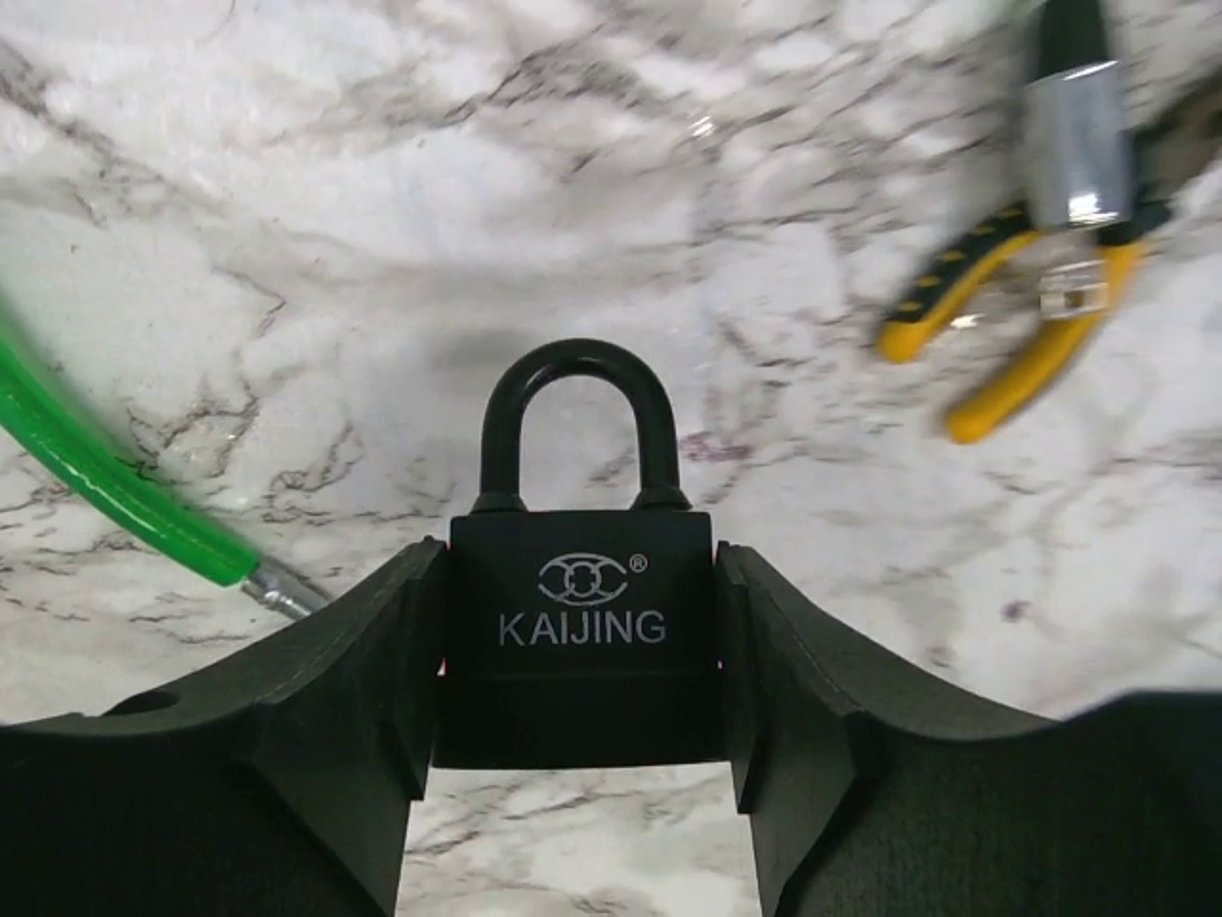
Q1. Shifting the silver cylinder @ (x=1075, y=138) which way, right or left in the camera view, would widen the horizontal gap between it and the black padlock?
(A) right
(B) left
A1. A

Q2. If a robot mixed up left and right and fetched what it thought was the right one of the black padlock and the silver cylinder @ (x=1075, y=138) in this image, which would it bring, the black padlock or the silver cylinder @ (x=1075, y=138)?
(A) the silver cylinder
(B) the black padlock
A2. B

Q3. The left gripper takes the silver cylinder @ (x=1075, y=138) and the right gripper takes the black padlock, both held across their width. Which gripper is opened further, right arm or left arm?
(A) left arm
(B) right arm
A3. B

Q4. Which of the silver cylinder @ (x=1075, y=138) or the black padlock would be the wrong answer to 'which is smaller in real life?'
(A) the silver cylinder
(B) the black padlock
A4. B

